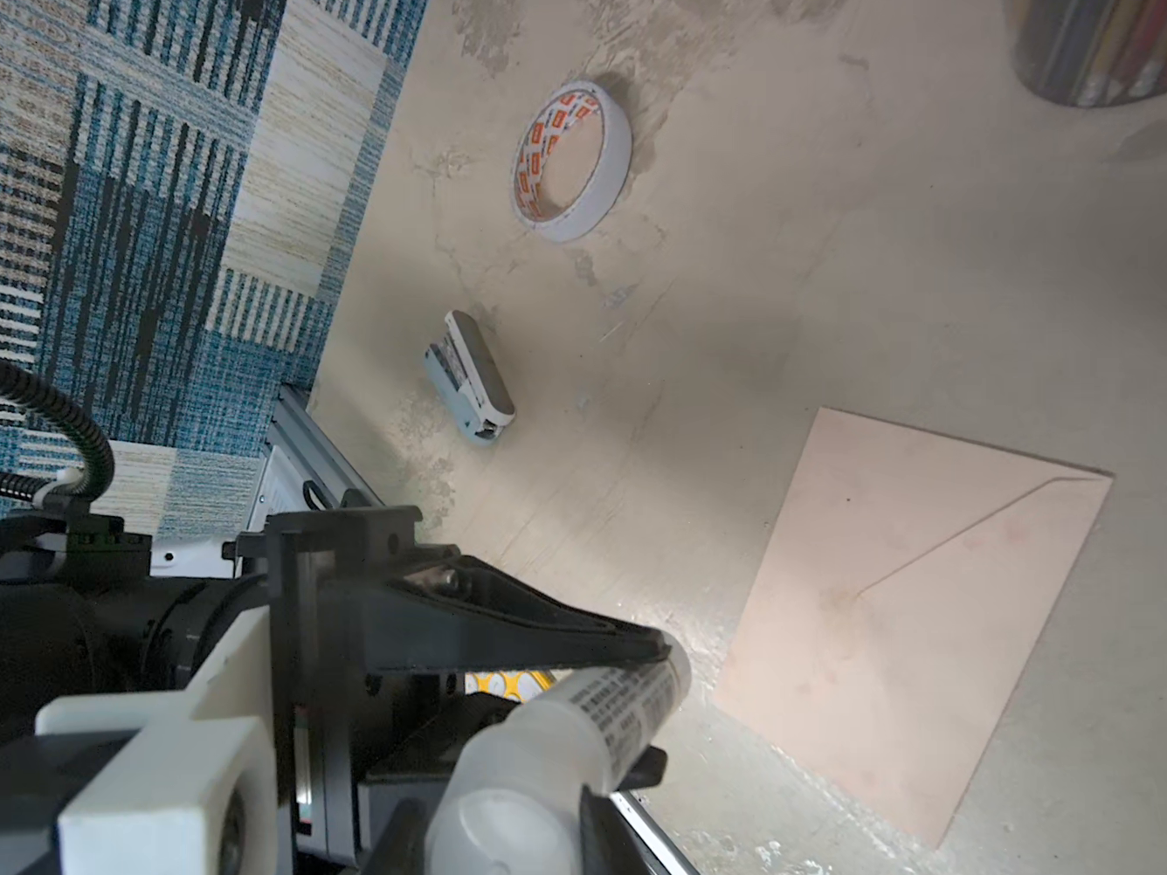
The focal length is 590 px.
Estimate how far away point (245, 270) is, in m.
0.66
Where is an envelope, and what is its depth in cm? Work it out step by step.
Position in the image: (930, 534)
Endpoints: (811, 771), (967, 443)
Size in the image = sqrt((967 - 811)^2 + (771 - 443)^2) = 363 px
Real size ≈ 16.2 cm
Depth = focal length * real size / size in the image = 590 * 16.2 / 363 = 26.3 cm
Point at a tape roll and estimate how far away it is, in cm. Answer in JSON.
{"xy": [581, 98], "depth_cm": 40.4}
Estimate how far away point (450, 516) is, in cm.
50.0
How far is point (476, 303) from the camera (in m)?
0.49
